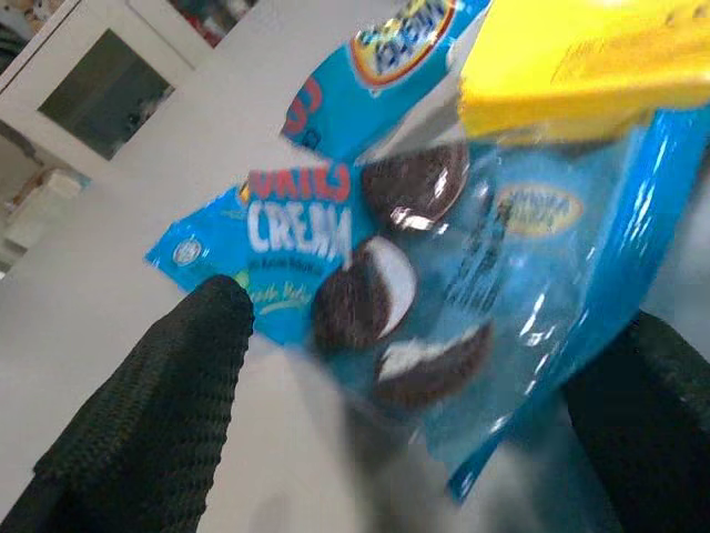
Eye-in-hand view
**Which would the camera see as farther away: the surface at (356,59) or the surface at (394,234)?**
the surface at (356,59)

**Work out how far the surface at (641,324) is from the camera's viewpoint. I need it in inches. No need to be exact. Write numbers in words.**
three inches

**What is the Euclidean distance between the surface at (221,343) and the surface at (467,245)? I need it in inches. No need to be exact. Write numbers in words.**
two inches

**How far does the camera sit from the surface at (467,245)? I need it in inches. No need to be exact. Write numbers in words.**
four inches

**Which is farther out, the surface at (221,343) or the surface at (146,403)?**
the surface at (221,343)

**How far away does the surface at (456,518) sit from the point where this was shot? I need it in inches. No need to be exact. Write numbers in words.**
four inches

